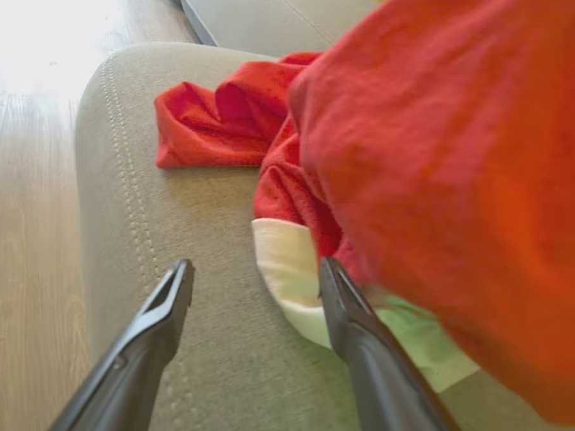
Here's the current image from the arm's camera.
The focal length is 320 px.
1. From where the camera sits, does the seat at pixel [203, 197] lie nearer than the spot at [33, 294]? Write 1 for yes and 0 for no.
1
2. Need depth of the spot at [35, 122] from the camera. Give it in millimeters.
Around 660 mm.
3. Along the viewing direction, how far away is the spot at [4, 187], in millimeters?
Roughly 526 mm.
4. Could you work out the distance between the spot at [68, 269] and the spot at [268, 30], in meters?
About 0.691 m, straight-line.
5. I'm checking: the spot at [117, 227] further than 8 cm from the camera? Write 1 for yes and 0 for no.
1
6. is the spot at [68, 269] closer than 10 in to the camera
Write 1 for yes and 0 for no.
0
